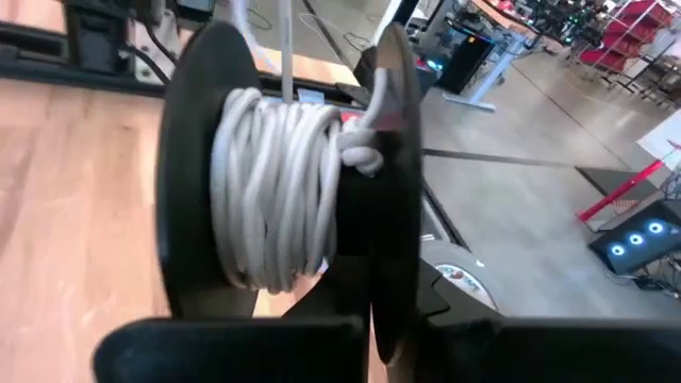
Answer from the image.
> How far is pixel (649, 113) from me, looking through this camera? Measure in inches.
Looks like 199.7 in.
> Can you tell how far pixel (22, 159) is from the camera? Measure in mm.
290 mm from the camera.
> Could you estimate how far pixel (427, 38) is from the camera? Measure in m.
Roughly 3.287 m from the viewpoint.
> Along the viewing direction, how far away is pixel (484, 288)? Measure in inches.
Approximately 13.5 in.
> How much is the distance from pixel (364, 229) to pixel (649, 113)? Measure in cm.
They're about 691.7 cm apart.
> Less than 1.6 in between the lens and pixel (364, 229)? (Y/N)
N
